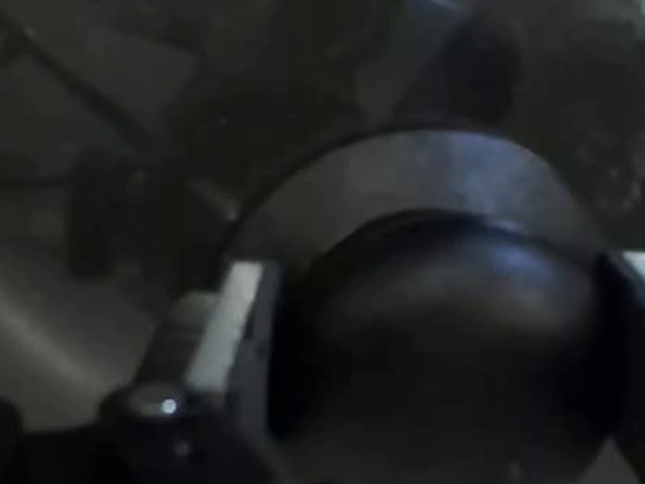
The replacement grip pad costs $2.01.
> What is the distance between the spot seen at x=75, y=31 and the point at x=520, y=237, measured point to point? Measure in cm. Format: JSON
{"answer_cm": 7.8}
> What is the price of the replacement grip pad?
$2.01
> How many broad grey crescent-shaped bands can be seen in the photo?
There is one broad grey crescent-shaped band.
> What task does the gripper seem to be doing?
Gripping a rounded dark object
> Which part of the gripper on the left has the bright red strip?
The strip is whitish, not red
